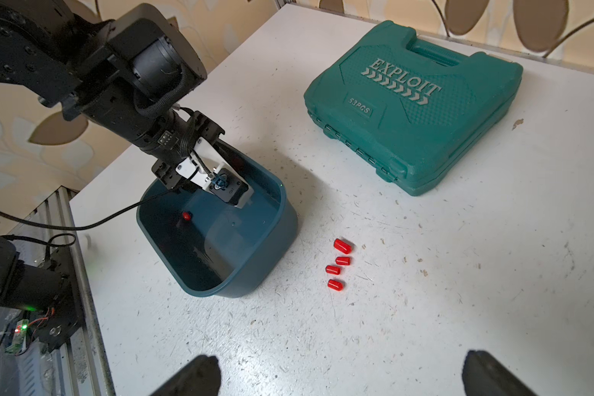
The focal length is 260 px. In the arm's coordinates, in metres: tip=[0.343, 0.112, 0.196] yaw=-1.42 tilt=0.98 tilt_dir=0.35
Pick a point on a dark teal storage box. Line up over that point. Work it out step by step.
Dark teal storage box: at (272, 253)
Spot straight below the gripper: (388, 372)
Error right in the picture ≈ -0.131 m
Error up in the picture ≈ 0.121 m
Picture right, in the arm's axes = (cos(yaw), sin(yaw)) = (cos(-1.42), sin(-1.42)) = (0.150, -0.989)
Picture up, in the arm's axes = (-sin(yaw), cos(yaw)) = (0.989, 0.150)
Move = error right × picture right + error up × picture up = -0.131 × (0.150, -0.989) + 0.121 × (0.989, 0.150) = (0.100, 0.148) m
New position = tip + move = (0.343, 0.112) + (0.100, 0.148) = (0.443, 0.260) m
Distance to move = √(0.100² + 0.148²) = 0.179 m
Lined up before moving (within 0.02 m)? 0.179 ≥ 0.02, so no
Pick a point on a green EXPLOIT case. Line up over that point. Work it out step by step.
Green EXPLOIT case: at (412, 107)
Spot straight below the gripper: (388, 372)
Error right in the picture ≈ 0.059 m
Error up in the picture ≈ 0.272 m
Picture right, in the arm's axes = (cos(yaw), sin(yaw)) = (cos(-1.42), sin(-1.42)) = (0.150, -0.989)
Picture up, in the arm's axes = (-sin(yaw), cos(yaw)) = (0.989, 0.150)
Move = error right × picture right + error up × picture up = 0.059 × (0.150, -0.989) + 0.272 × (0.989, 0.150) = (0.278, -0.018) m
New position = tip + move = (0.343, 0.112) + (0.278, -0.018) = (0.621, 0.094) m
Distance to move = √(0.278² + (-0.018)²) = 0.279 m
Lined up before moving (within 0.02 m)? 0.279 ≥ 0.02, so no
